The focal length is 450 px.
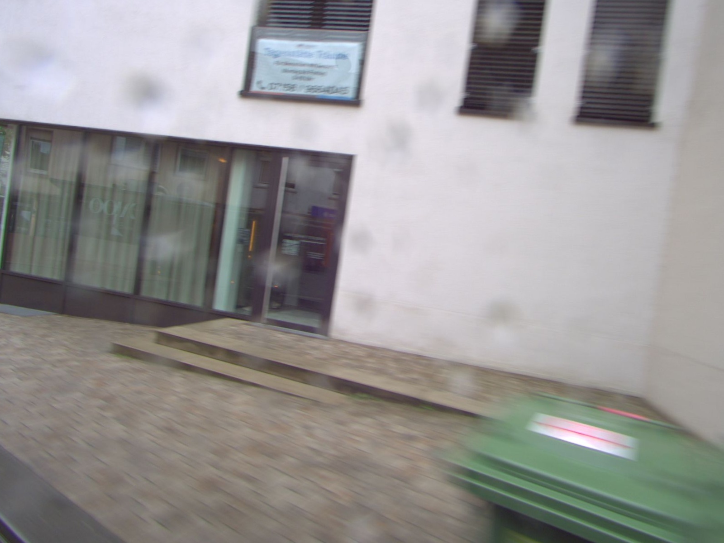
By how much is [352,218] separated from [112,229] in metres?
4.77

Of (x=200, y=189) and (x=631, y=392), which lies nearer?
(x=631, y=392)

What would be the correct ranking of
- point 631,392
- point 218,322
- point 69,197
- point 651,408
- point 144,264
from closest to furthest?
point 651,408, point 631,392, point 218,322, point 144,264, point 69,197

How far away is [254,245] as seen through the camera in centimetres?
915

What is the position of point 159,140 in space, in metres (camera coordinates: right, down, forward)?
(-3.51, -2.18, 7.95)

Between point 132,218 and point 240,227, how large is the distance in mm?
2151

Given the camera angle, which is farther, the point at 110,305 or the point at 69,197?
the point at 69,197

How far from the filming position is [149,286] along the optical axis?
8297 millimetres

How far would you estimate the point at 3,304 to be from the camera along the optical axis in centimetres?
853

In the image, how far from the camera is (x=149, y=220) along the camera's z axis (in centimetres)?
786

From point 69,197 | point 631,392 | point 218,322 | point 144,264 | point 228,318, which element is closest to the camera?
point 631,392

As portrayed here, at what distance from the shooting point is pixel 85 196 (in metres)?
8.56

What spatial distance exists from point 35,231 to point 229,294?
14.3ft

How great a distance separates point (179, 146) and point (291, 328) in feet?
12.7

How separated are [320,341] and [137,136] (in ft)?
15.6

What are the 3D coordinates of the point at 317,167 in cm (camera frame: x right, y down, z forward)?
(-71, -160, 720)

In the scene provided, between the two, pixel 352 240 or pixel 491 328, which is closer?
pixel 491 328

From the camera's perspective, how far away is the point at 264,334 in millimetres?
6390

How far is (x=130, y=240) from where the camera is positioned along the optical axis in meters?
8.35

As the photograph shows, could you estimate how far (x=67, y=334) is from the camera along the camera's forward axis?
6.43 meters

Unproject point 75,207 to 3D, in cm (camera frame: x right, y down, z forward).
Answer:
(-503, -107, 807)

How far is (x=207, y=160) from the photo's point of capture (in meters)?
8.00

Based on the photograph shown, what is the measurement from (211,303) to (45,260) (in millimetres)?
3976
